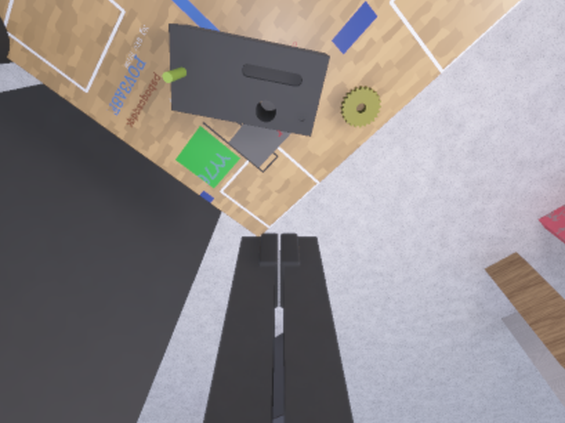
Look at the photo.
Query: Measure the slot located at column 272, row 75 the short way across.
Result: 14 mm.
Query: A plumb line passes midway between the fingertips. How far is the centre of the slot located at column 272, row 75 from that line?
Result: 43 mm.
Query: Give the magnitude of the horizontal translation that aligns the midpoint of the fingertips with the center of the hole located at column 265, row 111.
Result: 29 mm.
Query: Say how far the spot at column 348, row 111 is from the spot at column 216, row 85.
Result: 179 mm.
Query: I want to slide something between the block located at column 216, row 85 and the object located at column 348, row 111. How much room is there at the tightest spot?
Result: 37 mm.
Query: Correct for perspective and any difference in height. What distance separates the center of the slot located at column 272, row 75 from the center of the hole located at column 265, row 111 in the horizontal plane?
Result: 41 mm.
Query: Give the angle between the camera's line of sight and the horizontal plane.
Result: 57°.
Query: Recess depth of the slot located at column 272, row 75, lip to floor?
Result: 11 mm.
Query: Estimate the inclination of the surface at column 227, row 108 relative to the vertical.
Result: 90°.
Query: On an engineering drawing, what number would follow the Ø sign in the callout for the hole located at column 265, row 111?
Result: 26 mm.
